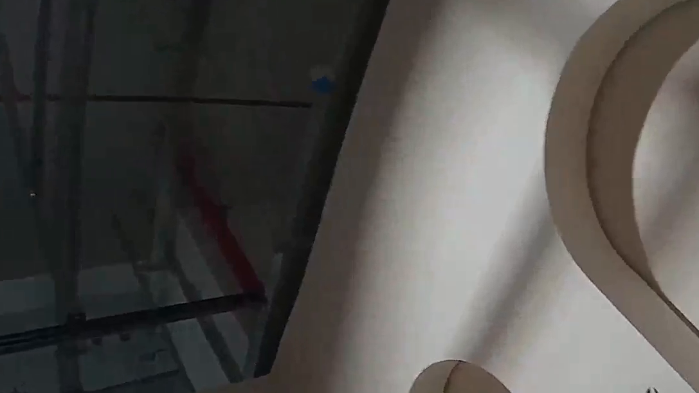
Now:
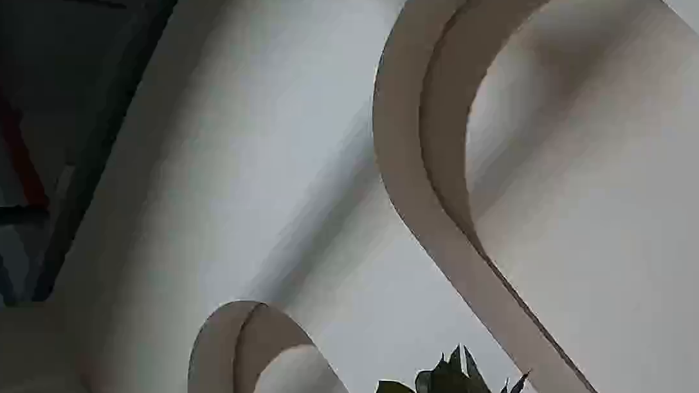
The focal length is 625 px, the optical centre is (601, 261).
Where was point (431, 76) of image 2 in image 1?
[592, 132]
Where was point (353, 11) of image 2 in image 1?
[514, 83]
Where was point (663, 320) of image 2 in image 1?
out of view
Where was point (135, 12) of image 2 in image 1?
[320, 111]
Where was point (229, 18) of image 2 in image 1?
[405, 106]
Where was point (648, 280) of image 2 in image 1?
out of view
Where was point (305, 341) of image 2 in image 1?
out of view
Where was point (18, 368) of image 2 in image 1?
out of view
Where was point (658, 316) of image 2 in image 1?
out of view
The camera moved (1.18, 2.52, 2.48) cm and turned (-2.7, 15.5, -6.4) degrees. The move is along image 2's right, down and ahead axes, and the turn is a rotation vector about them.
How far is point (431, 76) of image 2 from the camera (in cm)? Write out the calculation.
Match in image 1: (592, 132)
Lens distortion: small
Without the rotation = (592, 132) rotated by (2.7, -15.5, 6.4) degrees = (434, 85)
Disparity in y = 85 - 76 = 9 px, too small to triangulate
Estimated depth ~ 169.3 cm
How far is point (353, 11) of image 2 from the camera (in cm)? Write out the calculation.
Match in image 1: (514, 83)
Lens distortion: too large to triangulate
Estimated depth ~ 153.5 cm
